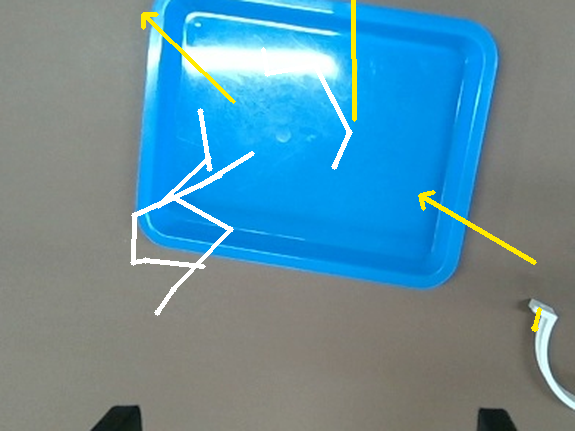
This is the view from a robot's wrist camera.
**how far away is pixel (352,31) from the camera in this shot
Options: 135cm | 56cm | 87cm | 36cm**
56cm

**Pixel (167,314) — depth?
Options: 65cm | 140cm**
65cm

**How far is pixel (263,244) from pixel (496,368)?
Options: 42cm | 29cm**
29cm

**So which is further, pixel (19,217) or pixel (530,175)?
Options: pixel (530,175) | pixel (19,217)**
pixel (19,217)

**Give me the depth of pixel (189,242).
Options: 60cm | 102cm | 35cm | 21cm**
60cm

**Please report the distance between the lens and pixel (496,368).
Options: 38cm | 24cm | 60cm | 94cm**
60cm

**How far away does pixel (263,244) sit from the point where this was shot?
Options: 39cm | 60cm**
60cm

